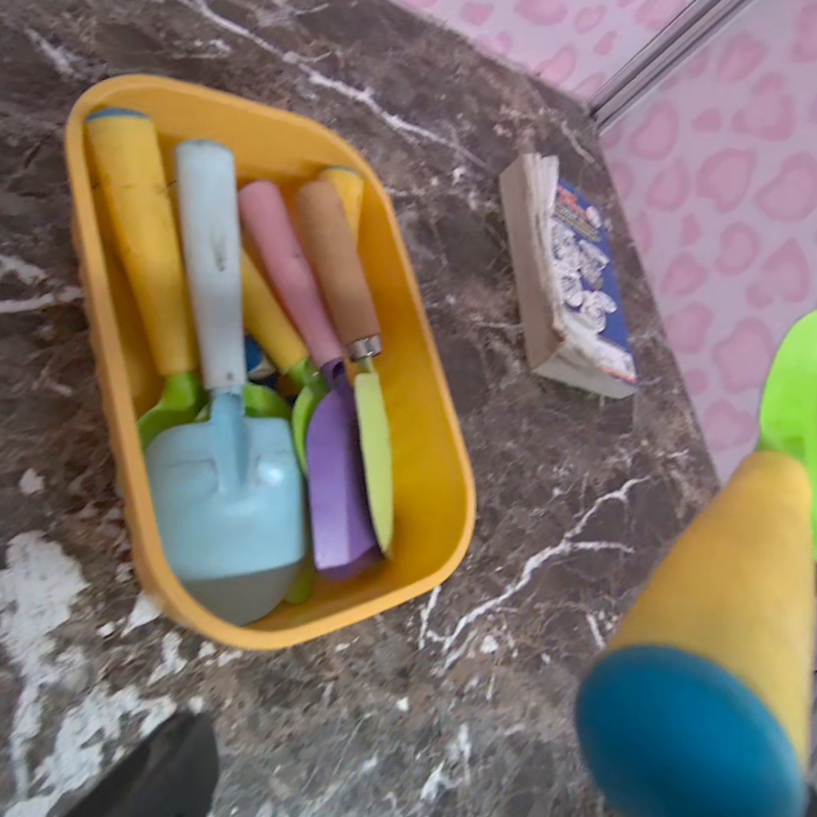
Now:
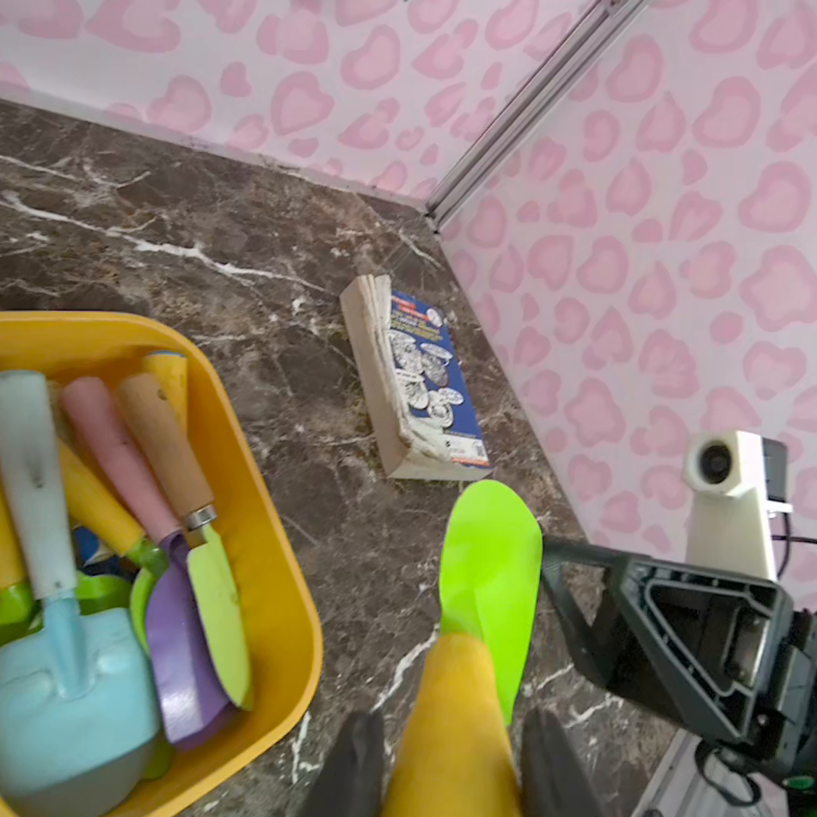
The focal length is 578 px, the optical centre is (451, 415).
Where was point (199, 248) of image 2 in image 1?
[368, 93]
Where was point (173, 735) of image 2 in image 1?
[320, 562]
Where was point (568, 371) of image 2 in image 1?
[724, 307]
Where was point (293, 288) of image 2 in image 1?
[455, 156]
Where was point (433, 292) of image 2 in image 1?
[590, 194]
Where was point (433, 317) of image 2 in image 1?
[593, 217]
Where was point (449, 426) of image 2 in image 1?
[601, 331]
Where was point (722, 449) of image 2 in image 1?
moved
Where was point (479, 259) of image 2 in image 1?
[638, 172]
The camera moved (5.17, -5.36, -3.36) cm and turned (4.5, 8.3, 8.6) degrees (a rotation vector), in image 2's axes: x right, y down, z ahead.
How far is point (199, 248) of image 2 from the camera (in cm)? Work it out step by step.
Match in image 1: (368, 93)
Lens distortion: small, but non-square pixels can throw off triangulation
Depth by eye ~ 50.3 cm
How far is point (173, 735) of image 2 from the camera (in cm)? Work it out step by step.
Match in image 1: (320, 562)
Lens distortion: small, but non-square pixels can throw off triangulation
Depth by eye ~ 28.8 cm
